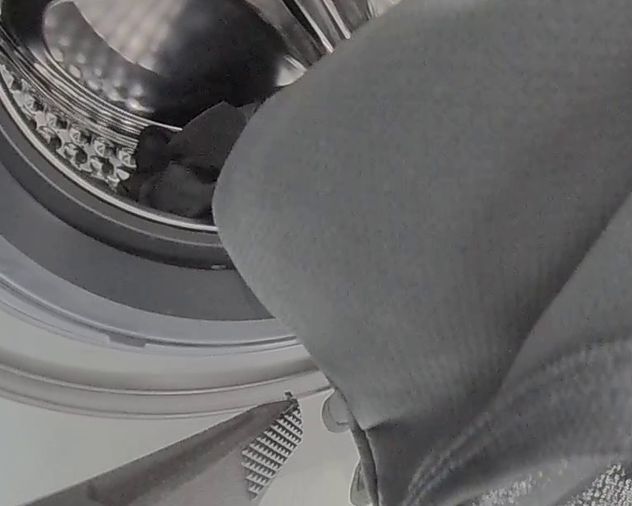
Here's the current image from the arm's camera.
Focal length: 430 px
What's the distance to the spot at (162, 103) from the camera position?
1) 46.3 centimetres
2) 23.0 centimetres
1
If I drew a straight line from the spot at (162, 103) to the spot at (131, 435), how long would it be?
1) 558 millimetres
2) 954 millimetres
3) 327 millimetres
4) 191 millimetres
3
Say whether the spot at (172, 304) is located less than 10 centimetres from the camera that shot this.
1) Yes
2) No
2
